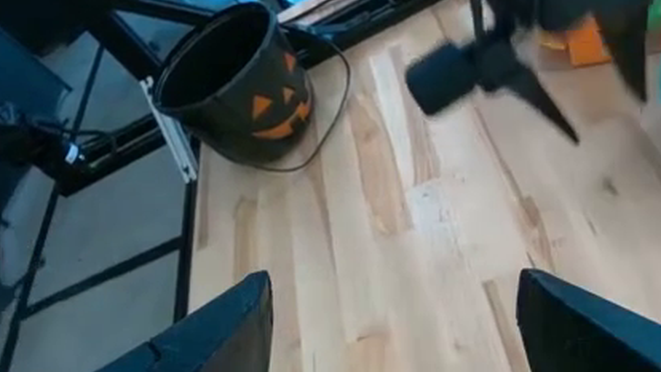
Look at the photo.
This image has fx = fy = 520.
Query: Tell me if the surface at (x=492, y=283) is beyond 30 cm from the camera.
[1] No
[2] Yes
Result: 2
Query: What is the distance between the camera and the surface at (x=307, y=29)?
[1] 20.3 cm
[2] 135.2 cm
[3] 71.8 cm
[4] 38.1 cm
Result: 3
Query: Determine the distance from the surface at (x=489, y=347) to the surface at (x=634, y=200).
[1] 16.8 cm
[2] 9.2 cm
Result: 1
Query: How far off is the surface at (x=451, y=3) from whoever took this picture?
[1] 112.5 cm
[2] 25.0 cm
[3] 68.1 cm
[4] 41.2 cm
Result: 3
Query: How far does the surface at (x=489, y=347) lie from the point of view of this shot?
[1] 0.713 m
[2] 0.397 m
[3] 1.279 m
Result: 2
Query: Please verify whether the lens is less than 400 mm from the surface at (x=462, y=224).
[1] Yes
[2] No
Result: 2
